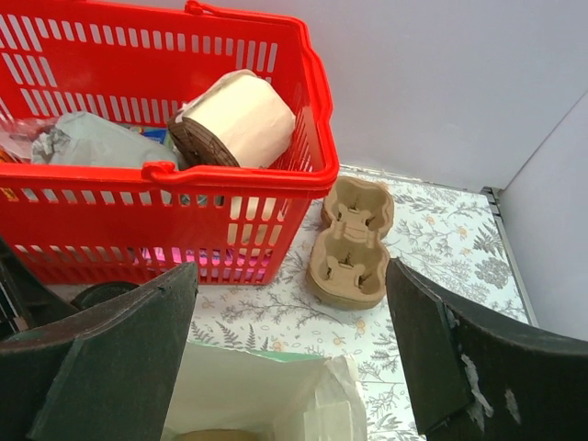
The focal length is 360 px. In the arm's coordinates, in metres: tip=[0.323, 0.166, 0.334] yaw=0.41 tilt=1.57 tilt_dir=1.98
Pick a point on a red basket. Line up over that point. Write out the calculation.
Red basket: at (231, 179)
Where the gripper would land: (256, 427)
Error right in the image: about -0.040 m
Error up in the image: about 0.129 m
Image right, in the arm's axes = (cos(yaw), sin(yaw)) = (cos(0.41), sin(0.41)) = (0.917, 0.399)
Image up, in the arm's axes = (-sin(yaw), cos(yaw)) = (-0.399, 0.917)
Move = error right * image right + error up * image up = -0.040 * (0.917, 0.399) + 0.129 * (-0.399, 0.917) = (-0.088, 0.102) m
New position = tip + move = (0.323, 0.166) + (-0.088, 0.102) = (0.235, 0.268) m
Length of the move = sqrt((-0.088)^2 + 0.102^2) = 0.135 m
Lined up before the move (within 0.02 m)? 0.135 >= 0.02, so no
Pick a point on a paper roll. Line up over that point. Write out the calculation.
Paper roll: at (240, 120)
Where the gripper would land: (256, 427)
Error right in the image: about -0.046 m
Error up in the image: about 0.264 m
Image right, in the arm's axes = (cos(yaw), sin(yaw)) = (cos(0.41), sin(0.41)) = (0.917, 0.399)
Image up, in the arm's axes = (-sin(yaw), cos(yaw)) = (-0.399, 0.917)
Move = error right * image right + error up * image up = -0.046 * (0.917, 0.399) + 0.264 * (-0.399, 0.917) = (-0.148, 0.224) m
New position = tip + move = (0.323, 0.166) + (-0.148, 0.224) = (0.175, 0.390) m
Length of the move = sqrt((-0.148)^2 + 0.224^2) = 0.268 m
Lined up before the move (within 0.02 m)? 0.268 >= 0.02, so no
